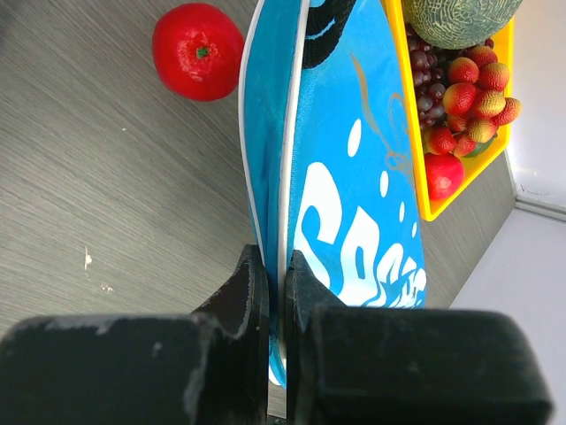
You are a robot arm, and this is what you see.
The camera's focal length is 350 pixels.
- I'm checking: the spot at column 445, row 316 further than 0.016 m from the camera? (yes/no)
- yes
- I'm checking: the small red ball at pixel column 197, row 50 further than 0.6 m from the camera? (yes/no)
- no
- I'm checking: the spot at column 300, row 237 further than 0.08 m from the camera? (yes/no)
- yes
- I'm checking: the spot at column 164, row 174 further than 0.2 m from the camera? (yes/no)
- yes
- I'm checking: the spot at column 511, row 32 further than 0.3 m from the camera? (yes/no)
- yes
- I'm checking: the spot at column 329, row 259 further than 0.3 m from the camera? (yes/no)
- no
